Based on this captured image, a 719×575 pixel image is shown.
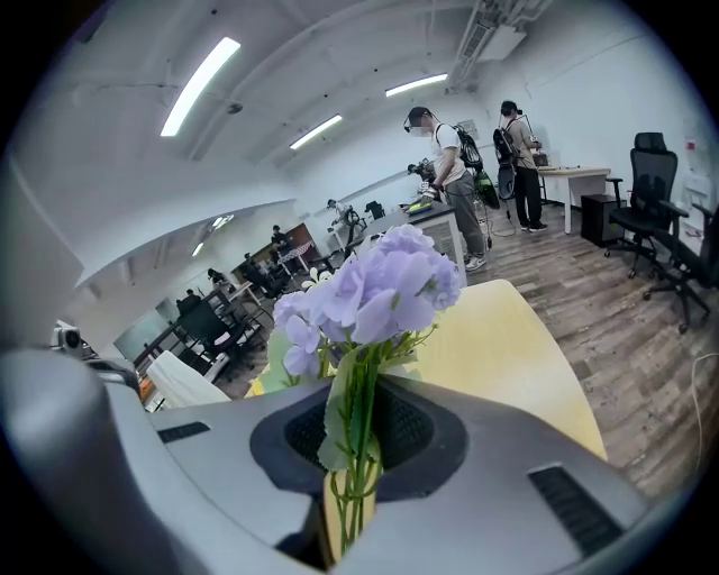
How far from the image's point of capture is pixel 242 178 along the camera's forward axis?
316.9 cm

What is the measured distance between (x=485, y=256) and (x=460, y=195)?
900 mm

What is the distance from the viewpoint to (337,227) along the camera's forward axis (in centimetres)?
544.8

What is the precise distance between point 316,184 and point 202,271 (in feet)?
16.084

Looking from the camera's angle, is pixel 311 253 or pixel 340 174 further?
pixel 311 253

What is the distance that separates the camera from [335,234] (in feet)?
18.153

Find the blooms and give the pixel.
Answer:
(380,298)

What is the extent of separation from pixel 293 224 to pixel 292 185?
132.5 cm

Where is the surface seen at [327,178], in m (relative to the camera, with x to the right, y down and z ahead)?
(-1.036, -3.510, 4.716)

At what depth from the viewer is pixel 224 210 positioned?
270.6cm

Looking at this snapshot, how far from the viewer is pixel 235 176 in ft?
9.800

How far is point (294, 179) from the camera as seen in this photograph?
4.781 m

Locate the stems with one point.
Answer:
[354, 450]

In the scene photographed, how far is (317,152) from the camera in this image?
14.058 feet

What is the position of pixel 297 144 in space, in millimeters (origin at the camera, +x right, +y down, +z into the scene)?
(-1435, -3299, 3018)

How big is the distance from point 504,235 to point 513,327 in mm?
2757

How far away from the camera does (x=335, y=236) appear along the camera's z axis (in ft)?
18.836

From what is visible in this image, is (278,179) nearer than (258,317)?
No

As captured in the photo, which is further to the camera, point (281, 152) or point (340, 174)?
point (340, 174)
